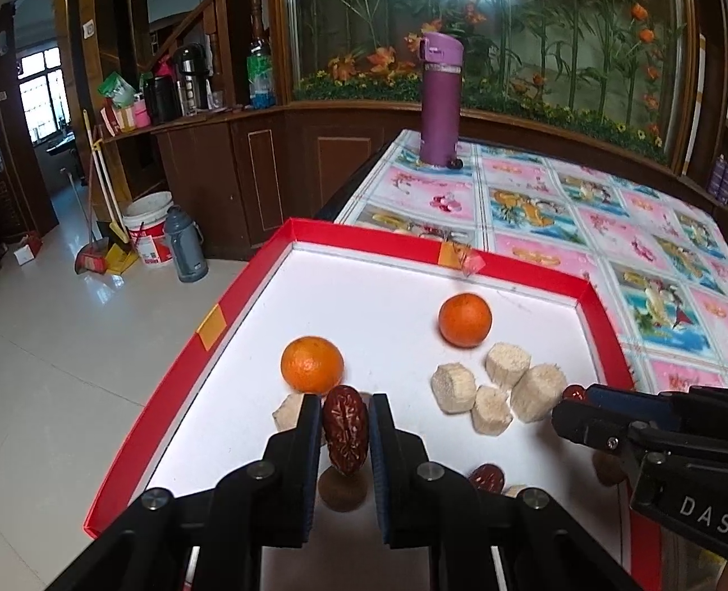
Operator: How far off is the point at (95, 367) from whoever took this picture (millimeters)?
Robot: About 1045 millimeters.
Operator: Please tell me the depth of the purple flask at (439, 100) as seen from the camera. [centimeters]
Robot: About 44.8 centimeters.
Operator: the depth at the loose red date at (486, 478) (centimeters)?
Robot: About 12.7 centimeters.
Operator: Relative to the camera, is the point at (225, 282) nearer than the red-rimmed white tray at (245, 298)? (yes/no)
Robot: No.
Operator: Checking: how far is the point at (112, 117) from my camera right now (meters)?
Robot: About 1.196 meters.
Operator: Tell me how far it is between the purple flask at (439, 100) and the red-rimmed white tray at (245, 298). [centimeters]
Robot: About 42.1 centimeters.
